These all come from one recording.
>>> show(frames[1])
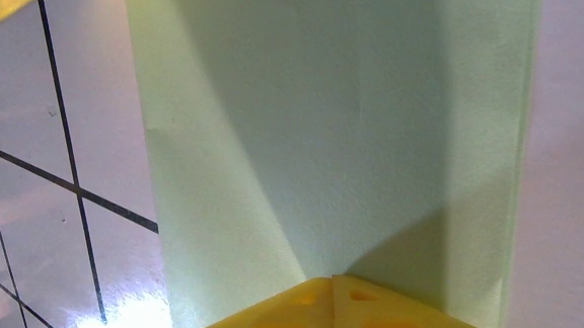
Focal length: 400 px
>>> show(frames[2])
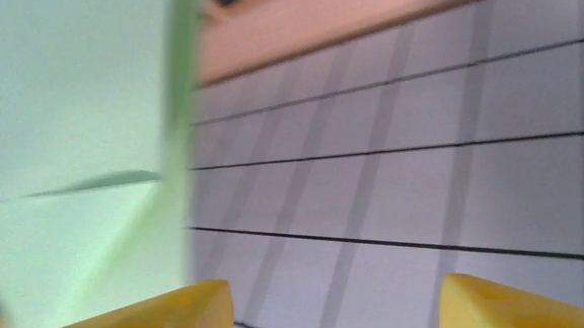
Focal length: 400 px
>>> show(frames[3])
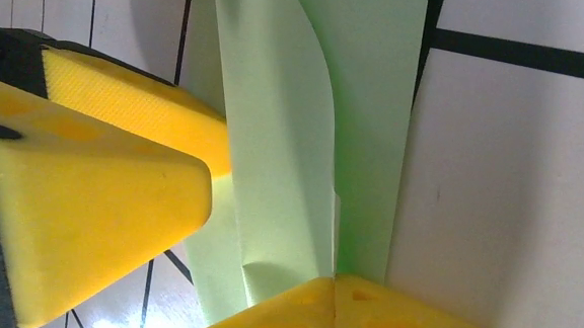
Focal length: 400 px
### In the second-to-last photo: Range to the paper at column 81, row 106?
13.4cm

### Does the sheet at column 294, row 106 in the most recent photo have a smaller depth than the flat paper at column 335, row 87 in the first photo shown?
Nope

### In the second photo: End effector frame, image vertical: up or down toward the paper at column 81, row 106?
Up

